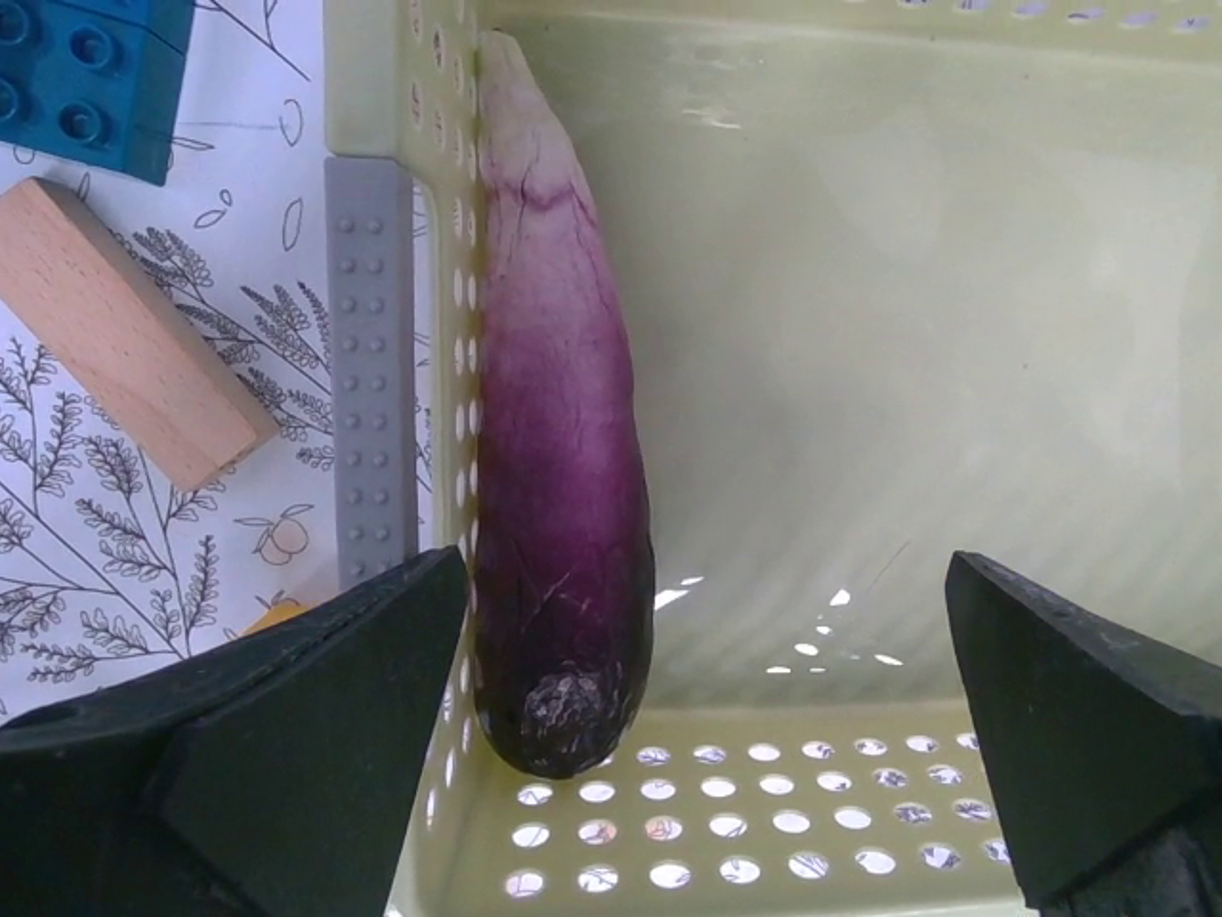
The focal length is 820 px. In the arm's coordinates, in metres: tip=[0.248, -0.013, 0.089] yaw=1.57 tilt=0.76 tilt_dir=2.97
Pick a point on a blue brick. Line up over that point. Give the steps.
Blue brick: at (73, 77)
Spot straight below the gripper: (658, 498)
Gap right in the picture: about -0.132 m
Gap up in the picture: about 0.101 m
Picture right, in the arm's axes = (cos(yaw), sin(yaw)) = (cos(1.57), sin(1.57)) = (0.001, 1.000)
Picture up, in the arm's axes = (-sin(yaw), cos(yaw)) = (-1.000, 0.001)
Move = gap right * picture right + gap up * picture up = -0.132 * (0.001, 1.000) + 0.101 * (-1.000, 0.001) = (-0.101, -0.132) m
Target = tip + move = (0.248, -0.013) + (-0.101, -0.132) = (0.147, -0.145) m
Distance to move = sqrt((-0.101)^2 + (-0.132)^2) = 0.166 m
Already lined up (within 0.02 m)? 0.166 >= 0.02, so no
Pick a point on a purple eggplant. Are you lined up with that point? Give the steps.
Purple eggplant: at (560, 497)
Spot straight below the gripper: (658, 498)
Gap right in the picture: about -0.026 m
Gap up in the picture: about 0.007 m
Picture right, in the arm's axes = (cos(yaw), sin(yaw)) = (cos(1.57), sin(1.57)) = (0.001, 1.000)
Picture up, in the arm's axes = (-sin(yaw), cos(yaw)) = (-1.000, 0.001)
Move = gap right * picture right + gap up * picture up = -0.026 * (0.001, 1.000) + 0.007 * (-1.000, 0.001) = (-0.007, -0.026) m
Target = tip + move = (0.248, -0.013) + (-0.007, -0.026) = (0.241, -0.039) m
Distance to move = sqrt((-0.007)^2 + (-0.026)^2) = 0.027 m
Lined up (within 0.02 m)? 0.027 >= 0.02, so no
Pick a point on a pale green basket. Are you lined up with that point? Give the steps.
Pale green basket: at (1047, 287)
Spot straight below the gripper: (658, 498)
Gap right in the picture: about 0.113 m
Gap up in the picture: about 0.060 m
Picture right, in the arm's axes = (cos(yaw), sin(yaw)) = (cos(1.57), sin(1.57)) = (0.001, 1.000)
Picture up, in the arm's axes = (-sin(yaw), cos(yaw)) = (-1.000, 0.001)
Move = gap right * picture right + gap up * picture up = 0.113 * (0.001, 1.000) + 0.060 * (-1.000, 0.001) = (-0.060, 0.113) m
Target = tip + move = (0.248, -0.013) + (-0.060, 0.113) = (0.188, 0.100) m
Distance to move = sqrt((-0.060)^2 + 0.113^2) = 0.128 m
Lined up (within 0.02 m)? 0.128 >= 0.02, so no
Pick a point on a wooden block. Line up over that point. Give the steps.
Wooden block: at (102, 325)
Spot straight below the gripper: (658, 498)
Gap right in the picture: about -0.131 m
Gap up in the picture: about 0.046 m
Picture right, in the arm's axes = (cos(yaw), sin(yaw)) = (cos(1.57), sin(1.57)) = (0.001, 1.000)
Picture up, in the arm's axes = (-sin(yaw), cos(yaw)) = (-1.000, 0.001)
Move = gap right * picture right + gap up * picture up = -0.131 * (0.001, 1.000) + 0.046 * (-1.000, 0.001) = (-0.046, -0.131) m
Target = tip + move = (0.248, -0.013) + (-0.046, -0.131) = (0.202, -0.144) m
Distance to move = sqrt((-0.046)^2 + (-0.131)^2) = 0.139 m
Already lined up (within 0.02 m)? 0.139 >= 0.02, so no
